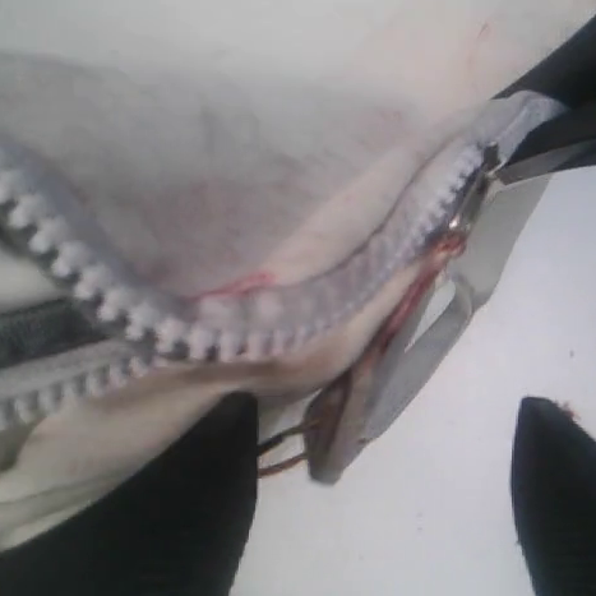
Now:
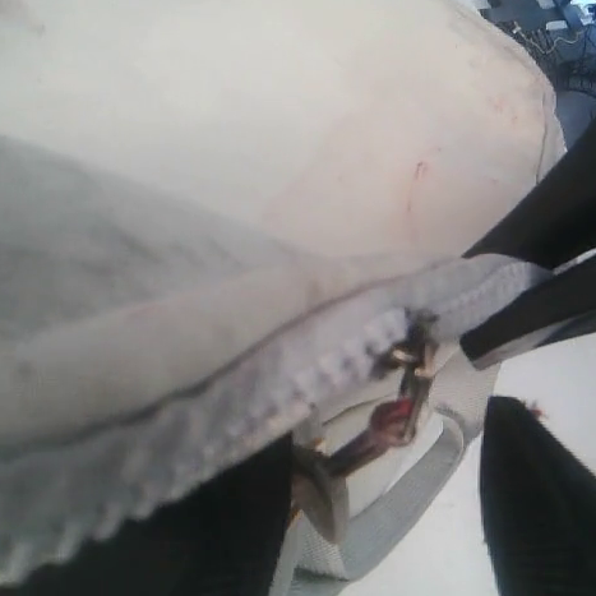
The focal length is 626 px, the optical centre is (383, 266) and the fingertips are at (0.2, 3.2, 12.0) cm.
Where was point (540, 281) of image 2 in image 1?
[560, 113]
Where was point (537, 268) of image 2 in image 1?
[559, 104]
